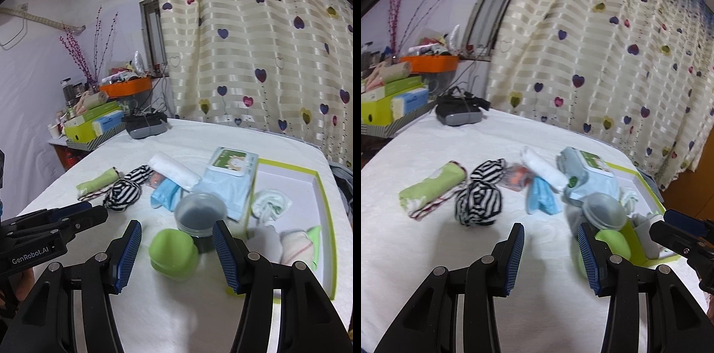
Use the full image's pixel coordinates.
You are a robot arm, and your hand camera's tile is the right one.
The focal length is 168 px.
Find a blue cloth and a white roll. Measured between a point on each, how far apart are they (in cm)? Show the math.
Blue cloth: at (541, 196), depth ≈ 23.9 cm
White roll: at (544, 169), depth ≈ 26.8 cm
Offset across the image ≈ 4.1 cm
Depth offset = 26.8 − 23.9 = 2.9 cm
Straight-line distance = √(offset across the image² + depth offset²) = √(4.1² + 2.9²) = 5.0 cm
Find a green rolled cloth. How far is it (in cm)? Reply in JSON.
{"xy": [430, 187], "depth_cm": 18.3}
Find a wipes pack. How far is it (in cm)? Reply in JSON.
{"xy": [588, 173], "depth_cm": 27.4}
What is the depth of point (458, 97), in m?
0.378
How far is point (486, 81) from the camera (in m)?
0.547
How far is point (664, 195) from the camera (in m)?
1.017
